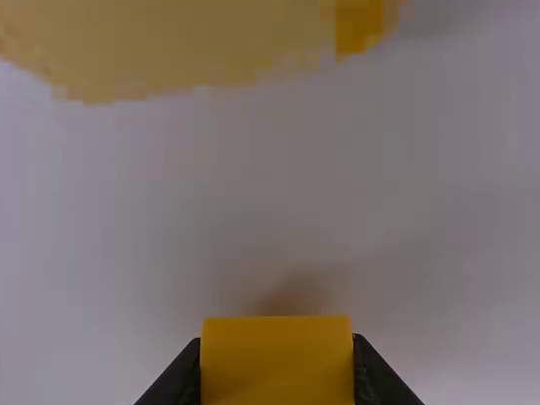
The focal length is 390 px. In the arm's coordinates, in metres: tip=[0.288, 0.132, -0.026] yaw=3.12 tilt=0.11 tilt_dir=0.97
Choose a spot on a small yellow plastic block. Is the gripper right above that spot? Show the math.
Small yellow plastic block: pixel (277, 381)
Spot straight below the gripper: (276, 358)
Gap right in the picture ~ 0.002 m
Gap up in the picture ~ 0.010 m (as if seen from straight overhead; perspective puts the point's pixel below the landing spot)
Picture right, in the arm's axes = (cos(yaw), sin(yaw)) = (cos(3.12), sin(3.12)) = (-1.000, 0.022)
Picture up, in the arm's axes = (-sin(yaw), cos(yaw)) = (-0.022, -1.000)
Move = gap right * picture right + gap up * picture up = 0.002 * (-1.000, 0.022) + 0.010 * (-0.022, -1.000) = (-0.002, -0.010) m
Goal = tip + move = (0.288, 0.132) + (-0.002, -0.010) = (0.286, 0.122) m
Length of the move = sqrt((-0.002)**2 + (-0.010)**2) = 0.010 m
Lined up (within 0.02 m)? 0.010 < 0.02, so yes
